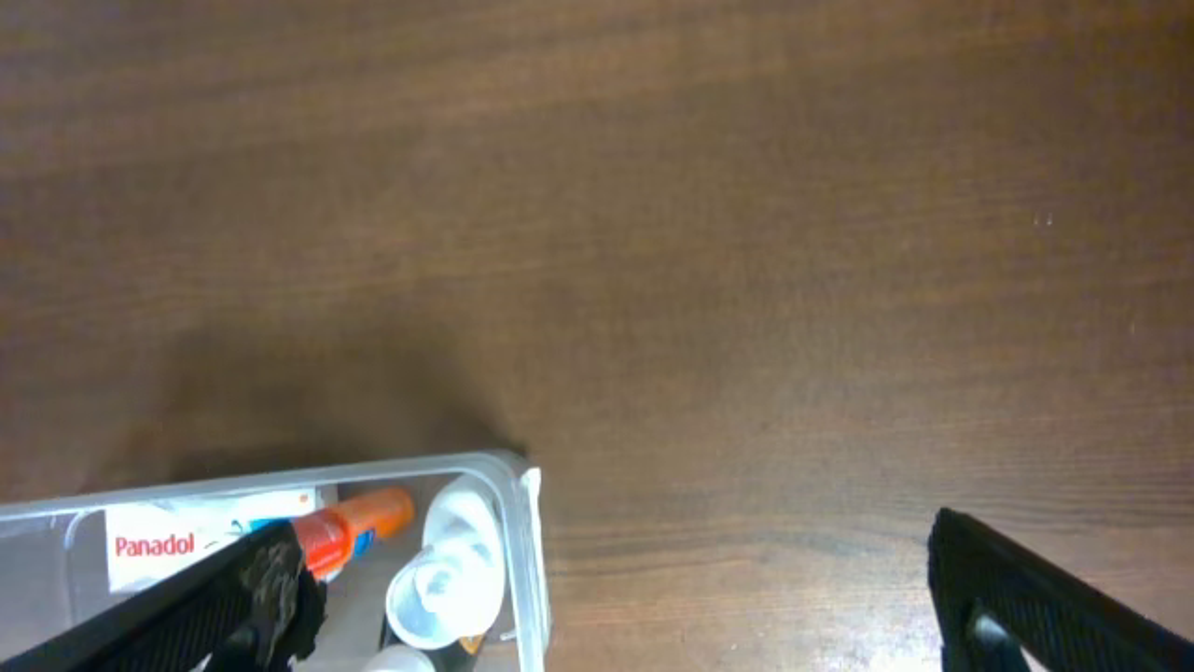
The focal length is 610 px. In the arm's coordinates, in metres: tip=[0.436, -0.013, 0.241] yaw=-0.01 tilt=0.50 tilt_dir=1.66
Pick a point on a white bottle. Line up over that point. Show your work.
White bottle: pixel (444, 594)
Going straight down, the gripper lands at: (618, 427)
Error right in the picture ≈ -0.058 m
Error up in the picture ≈ -0.048 m
Picture right, in the arm's axes = (cos(yaw), sin(yaw)) = (cos(-0.01), sin(-0.01)) = (1.000, -0.010)
Picture up, in the arm's axes = (-sin(yaw), cos(yaw)) = (0.010, 1.000)
Move = error right × picture right + error up × picture up = -0.058 × (1.000, -0.010) + (-0.048) × (0.010, 1.000) = (-0.058, -0.047) m
Goal = tip + move = (0.436, -0.013) + (-0.058, -0.047) = (0.378, -0.060) m
Distance to move = √((-0.058)² + (-0.047)²) = 0.075 m
Already lined up (within 0.02 m)? 0.075 ≥ 0.02, so no
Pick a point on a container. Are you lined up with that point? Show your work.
Container: pixel (56, 594)
Going straight down, the gripper lands at: (618, 427)
Error right in the picture ≈ -0.339 m
Error up in the picture ≈ -0.104 m
Picture right, in the arm's axes = (cos(yaw), sin(yaw)) = (cos(-0.01), sin(-0.01)) = (1.000, -0.010)
Picture up, in the arm's axes = (-sin(yaw), cos(yaw)) = (0.010, 1.000)
Move = error right × picture right + error up × picture up = -0.339 × (1.000, -0.010) + (-0.104) × (0.010, 1.000) = (-0.340, -0.101) m
Goal = tip + move = (0.436, -0.013) + (-0.340, -0.101) = (0.096, -0.114) m
Distance to move = √((-0.340)² + (-0.101)²) = 0.355 m
Lined up (within 0.02 m)? 0.355 ≥ 0.02, so no
